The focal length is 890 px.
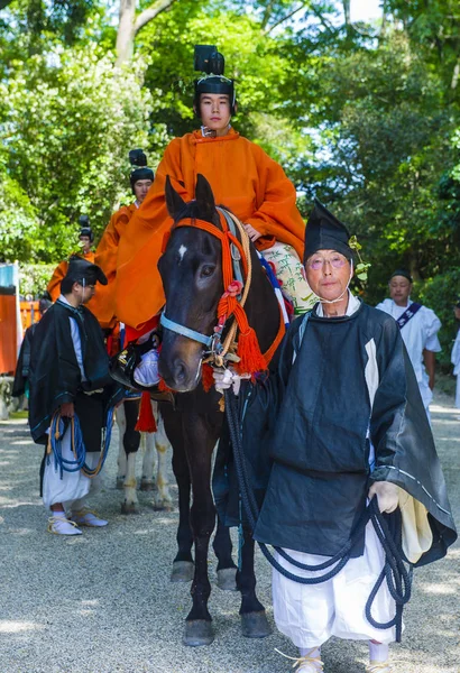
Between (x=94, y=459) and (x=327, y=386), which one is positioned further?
(x=94, y=459)

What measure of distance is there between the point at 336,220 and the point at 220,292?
2.20 feet

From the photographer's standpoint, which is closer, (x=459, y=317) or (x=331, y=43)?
(x=459, y=317)

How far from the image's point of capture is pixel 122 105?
20.7 m

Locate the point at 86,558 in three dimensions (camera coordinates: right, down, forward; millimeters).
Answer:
(-988, 1530, 6133)

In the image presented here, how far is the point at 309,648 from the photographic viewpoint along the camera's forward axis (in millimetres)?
3758

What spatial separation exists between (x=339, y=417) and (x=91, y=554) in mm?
3196

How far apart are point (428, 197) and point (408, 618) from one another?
17.4 meters

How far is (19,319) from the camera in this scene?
16094mm

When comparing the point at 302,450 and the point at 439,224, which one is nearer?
the point at 302,450

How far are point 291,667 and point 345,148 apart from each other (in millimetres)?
20565

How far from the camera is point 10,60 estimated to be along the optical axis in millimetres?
26438

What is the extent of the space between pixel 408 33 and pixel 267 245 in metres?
21.7

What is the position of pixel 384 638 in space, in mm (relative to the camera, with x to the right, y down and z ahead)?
(638, 1250, 3672)

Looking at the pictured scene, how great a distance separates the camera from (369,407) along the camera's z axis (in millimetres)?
3625

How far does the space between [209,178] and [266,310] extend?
0.98m

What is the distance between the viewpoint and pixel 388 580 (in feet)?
11.8

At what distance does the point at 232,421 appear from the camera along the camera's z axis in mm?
4145

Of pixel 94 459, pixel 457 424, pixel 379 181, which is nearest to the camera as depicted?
pixel 94 459

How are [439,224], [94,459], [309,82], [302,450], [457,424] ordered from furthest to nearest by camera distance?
[309,82], [439,224], [457,424], [94,459], [302,450]

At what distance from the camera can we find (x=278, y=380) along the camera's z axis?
3.94 meters

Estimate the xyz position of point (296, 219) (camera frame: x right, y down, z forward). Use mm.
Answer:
(391, -687, 5203)

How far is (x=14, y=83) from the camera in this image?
20250 millimetres
